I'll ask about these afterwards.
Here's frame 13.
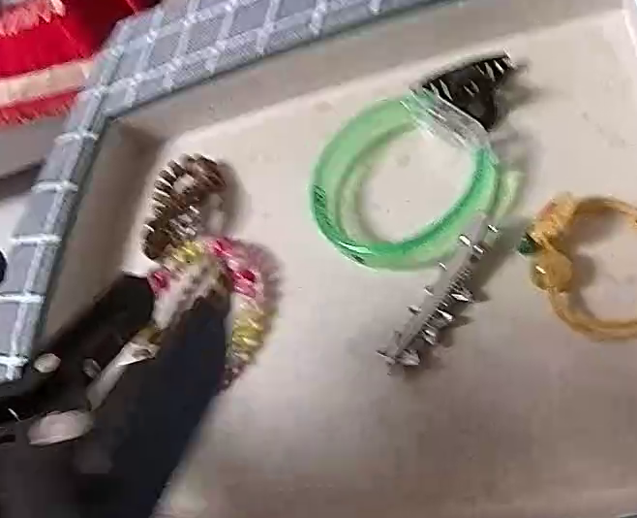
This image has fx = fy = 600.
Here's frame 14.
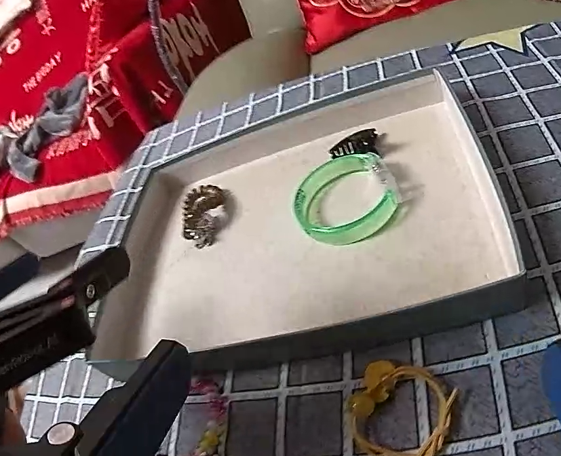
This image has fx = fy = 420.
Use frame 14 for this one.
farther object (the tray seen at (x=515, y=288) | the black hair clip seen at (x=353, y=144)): The black hair clip.
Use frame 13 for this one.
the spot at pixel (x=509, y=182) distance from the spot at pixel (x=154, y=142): 0.217 m.
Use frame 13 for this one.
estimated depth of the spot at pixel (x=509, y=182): 0.214 m.
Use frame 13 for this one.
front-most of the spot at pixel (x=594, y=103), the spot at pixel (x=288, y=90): The spot at pixel (x=594, y=103).
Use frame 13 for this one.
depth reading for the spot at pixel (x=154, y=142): 0.343 m.
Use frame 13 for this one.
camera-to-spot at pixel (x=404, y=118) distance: 0.247 m.
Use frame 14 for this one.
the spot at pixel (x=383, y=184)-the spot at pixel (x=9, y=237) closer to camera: The spot at pixel (x=383, y=184).
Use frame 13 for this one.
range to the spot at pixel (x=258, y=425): 0.225 m.
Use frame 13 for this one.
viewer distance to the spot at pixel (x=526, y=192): 0.209 m.
